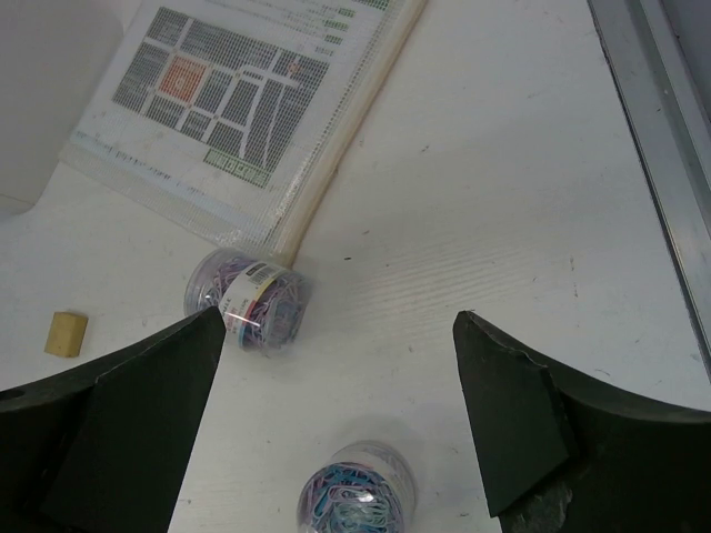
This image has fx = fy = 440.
Prompt: Answer this for the image: the upright paper-clip jar at (358, 494) closer to the camera than the point at (73, 381)? Return a boolean.
Response: False

Prompt: Less than 40 cm between the lens and the toppled paper-clip jar at (250, 298)? Return a boolean.
Response: True

Prompt: Is the point at (447, 162) located more distant from the camera compared to the point at (536, 361)? Return a boolean.
Response: True

Prompt: Estimate how far from the lens the point at (54, 40) is.
Response: 33.0 cm

